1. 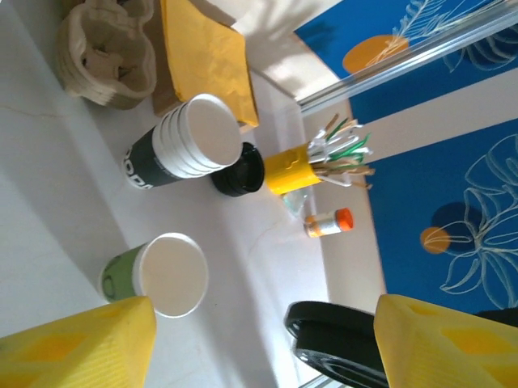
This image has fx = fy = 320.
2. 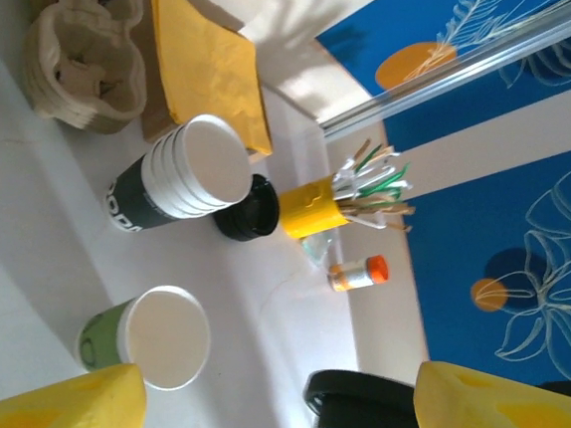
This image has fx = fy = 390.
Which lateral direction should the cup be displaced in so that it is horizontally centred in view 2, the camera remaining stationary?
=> right
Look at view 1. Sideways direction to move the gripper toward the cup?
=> left
